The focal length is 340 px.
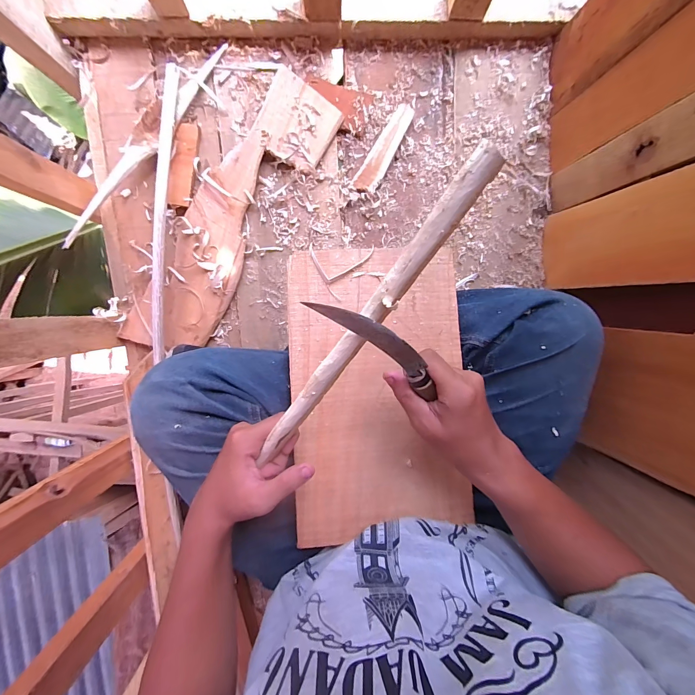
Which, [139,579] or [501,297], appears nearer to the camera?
[501,297]

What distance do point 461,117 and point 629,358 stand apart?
0.423m

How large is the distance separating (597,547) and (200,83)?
2.436 ft

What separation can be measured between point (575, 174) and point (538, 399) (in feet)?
1.088

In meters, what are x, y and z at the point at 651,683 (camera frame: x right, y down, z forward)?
(0.179, 0.197, 0.197)

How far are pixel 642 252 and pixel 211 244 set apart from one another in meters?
0.572

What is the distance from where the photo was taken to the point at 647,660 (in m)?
0.217

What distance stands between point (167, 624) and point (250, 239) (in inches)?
18.93

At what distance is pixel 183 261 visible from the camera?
518 mm

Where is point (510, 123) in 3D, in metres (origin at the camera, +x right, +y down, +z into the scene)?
(0.255, -0.349, 0.523)

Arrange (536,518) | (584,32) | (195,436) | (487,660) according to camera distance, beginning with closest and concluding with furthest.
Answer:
(487,660), (536,518), (195,436), (584,32)

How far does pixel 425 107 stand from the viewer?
1.712 ft

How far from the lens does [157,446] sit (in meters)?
0.343

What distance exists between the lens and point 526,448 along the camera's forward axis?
15.50 inches

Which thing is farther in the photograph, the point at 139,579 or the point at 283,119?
the point at 139,579

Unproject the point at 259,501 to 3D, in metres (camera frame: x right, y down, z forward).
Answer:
(-0.076, 0.132, 0.288)

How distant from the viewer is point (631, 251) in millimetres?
406

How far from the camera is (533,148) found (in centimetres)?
51.6

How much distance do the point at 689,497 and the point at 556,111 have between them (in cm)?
53.7

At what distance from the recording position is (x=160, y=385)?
0.338 m

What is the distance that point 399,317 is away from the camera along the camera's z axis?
38.6 centimetres

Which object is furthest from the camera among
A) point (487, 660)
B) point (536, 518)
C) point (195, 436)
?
point (195, 436)

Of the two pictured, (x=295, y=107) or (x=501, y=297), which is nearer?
(x=501, y=297)
